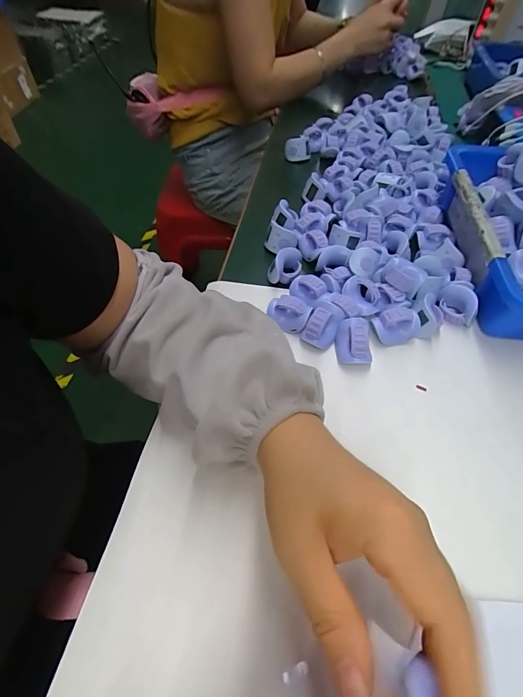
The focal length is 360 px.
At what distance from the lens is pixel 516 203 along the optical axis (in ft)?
1.111

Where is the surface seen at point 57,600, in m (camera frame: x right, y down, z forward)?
(-0.156, 0.193, 0.274)

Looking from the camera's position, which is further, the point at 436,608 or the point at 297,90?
the point at 297,90

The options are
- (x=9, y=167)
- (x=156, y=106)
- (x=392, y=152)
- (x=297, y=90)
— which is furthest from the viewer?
(x=156, y=106)

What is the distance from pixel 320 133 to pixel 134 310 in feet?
1.529

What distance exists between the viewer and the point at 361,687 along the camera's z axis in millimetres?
135

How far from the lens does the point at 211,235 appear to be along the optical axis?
0.965 meters

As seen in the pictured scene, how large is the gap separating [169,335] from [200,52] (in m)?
0.702

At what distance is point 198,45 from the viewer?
2.225 ft

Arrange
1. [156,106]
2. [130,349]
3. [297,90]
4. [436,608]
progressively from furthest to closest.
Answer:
1. [156,106]
2. [297,90]
3. [130,349]
4. [436,608]

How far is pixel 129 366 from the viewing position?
0.919 ft

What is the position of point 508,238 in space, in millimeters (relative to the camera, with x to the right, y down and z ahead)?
(231, -103, 337)

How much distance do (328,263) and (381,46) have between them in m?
0.623

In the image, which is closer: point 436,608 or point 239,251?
point 436,608

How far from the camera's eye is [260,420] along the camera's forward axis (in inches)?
8.06

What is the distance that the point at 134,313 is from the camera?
0.272m

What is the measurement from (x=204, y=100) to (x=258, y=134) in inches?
5.92

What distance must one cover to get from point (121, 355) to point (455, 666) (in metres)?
0.254

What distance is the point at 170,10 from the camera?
681mm

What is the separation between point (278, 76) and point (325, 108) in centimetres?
11.5

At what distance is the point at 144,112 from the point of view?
79.2cm

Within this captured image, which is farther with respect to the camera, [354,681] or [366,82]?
[366,82]

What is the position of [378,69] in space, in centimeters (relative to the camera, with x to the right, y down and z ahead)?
(25.5, -60.6, 78.1)
